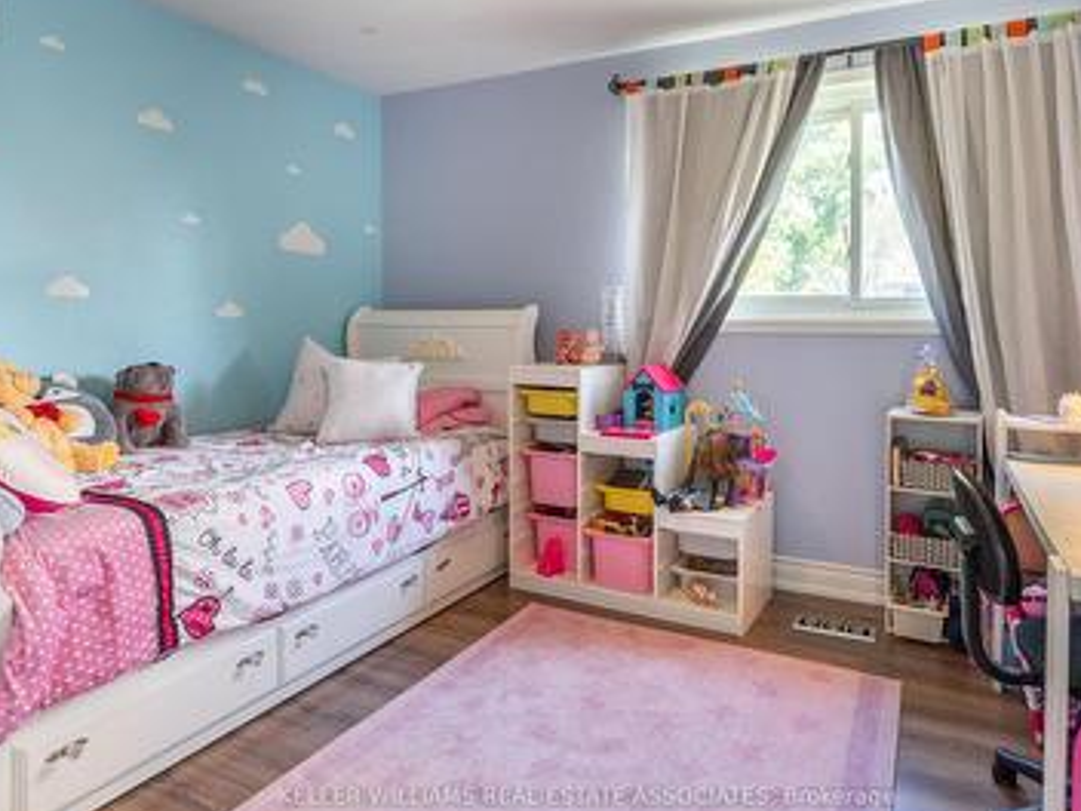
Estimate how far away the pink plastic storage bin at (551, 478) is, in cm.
302.1
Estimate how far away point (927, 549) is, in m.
2.52
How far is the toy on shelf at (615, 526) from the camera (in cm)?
287.6
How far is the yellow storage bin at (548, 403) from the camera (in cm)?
297.7
